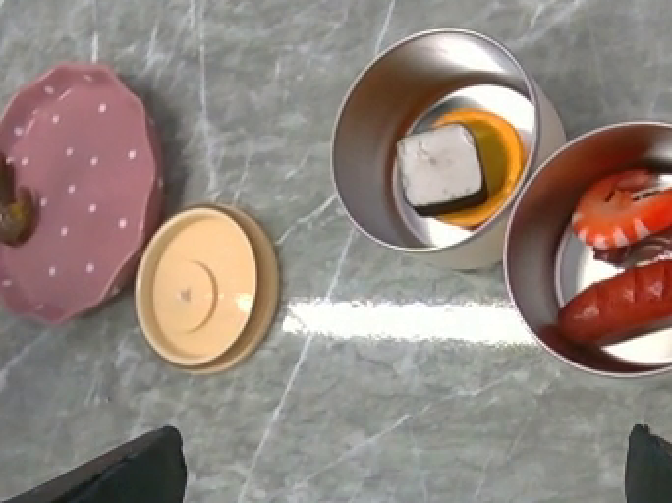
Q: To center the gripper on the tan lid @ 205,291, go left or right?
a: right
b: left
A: b
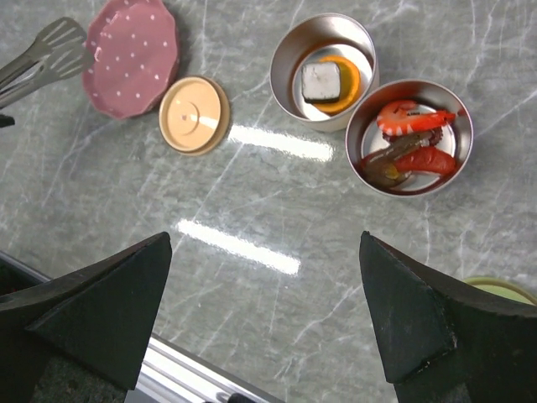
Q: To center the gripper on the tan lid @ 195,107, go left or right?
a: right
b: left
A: b
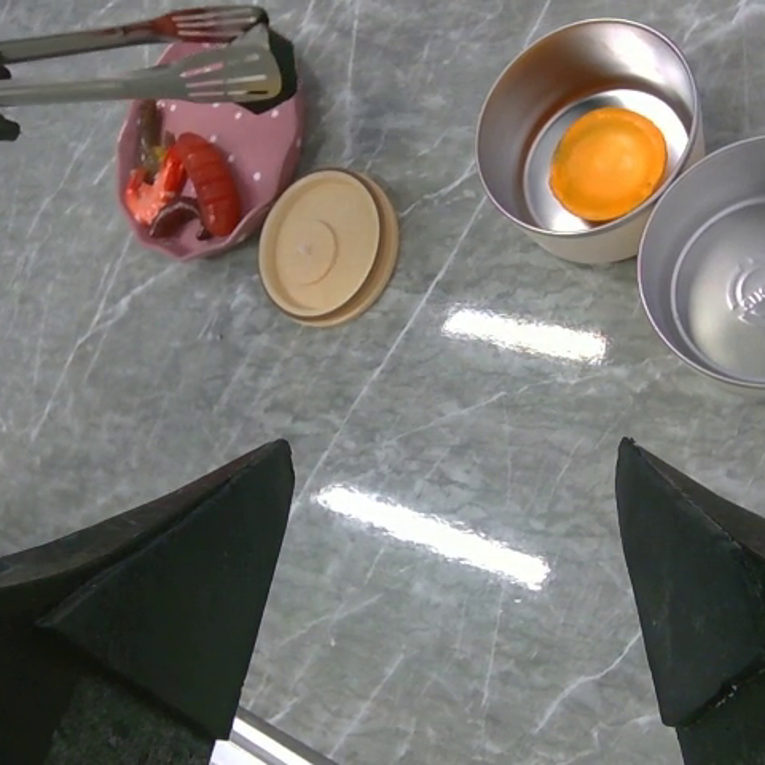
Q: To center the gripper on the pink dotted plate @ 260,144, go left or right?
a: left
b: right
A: a
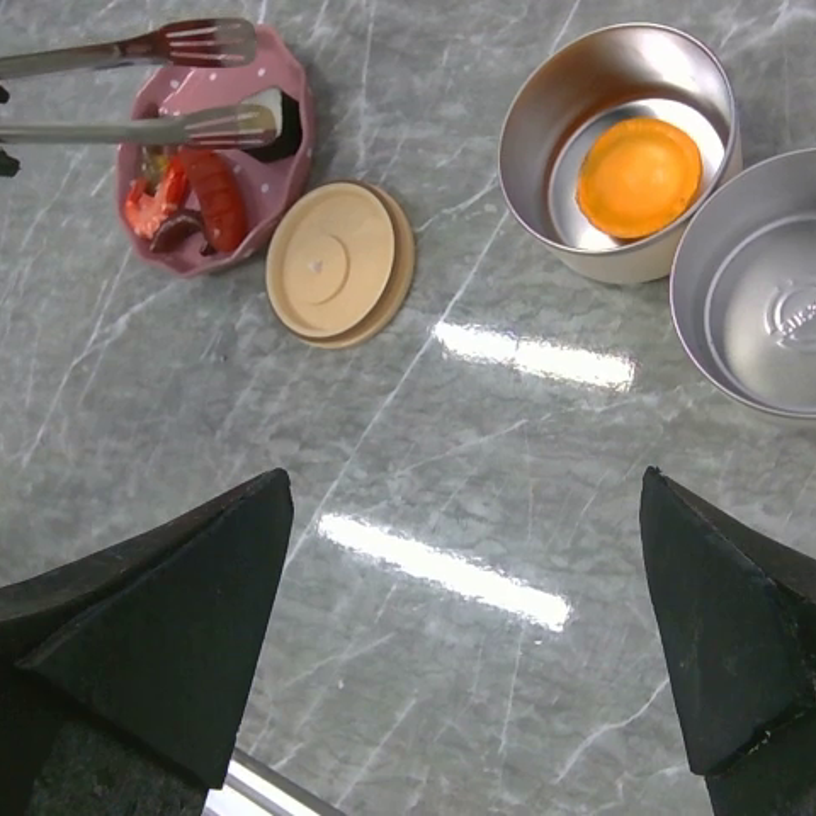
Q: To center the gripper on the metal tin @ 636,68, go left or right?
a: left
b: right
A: b
